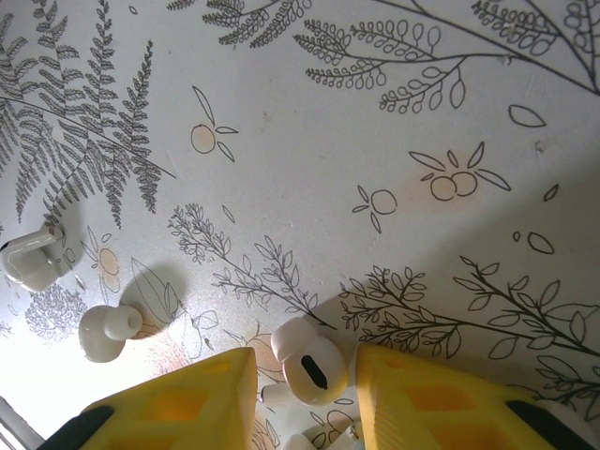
The camera is separated from the white earbud at (x=309, y=360) by 3.4 inches.
The camera is separated from the surface at (x=412, y=29) by 2.7 inches.
Measured from the camera, the surface at (x=208, y=295) sits behind the surface at (x=498, y=104) by 1.9 inches.
